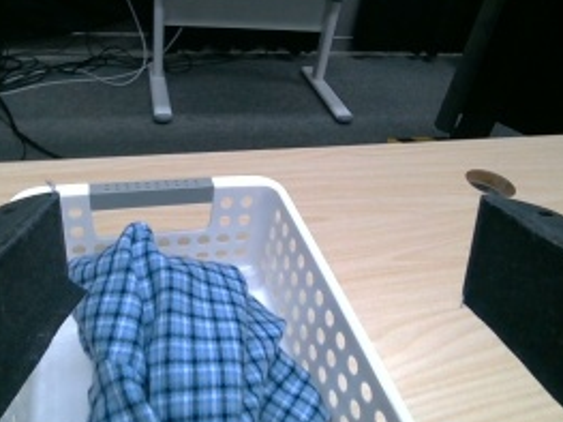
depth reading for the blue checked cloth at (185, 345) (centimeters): 19.1
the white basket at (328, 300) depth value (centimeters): 25.5
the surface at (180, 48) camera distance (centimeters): 228.8
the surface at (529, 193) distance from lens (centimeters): 51.6
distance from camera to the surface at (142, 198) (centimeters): 29.0
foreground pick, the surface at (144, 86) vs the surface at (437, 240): surface at (437, 240)
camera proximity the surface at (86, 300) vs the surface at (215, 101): surface at (86, 300)
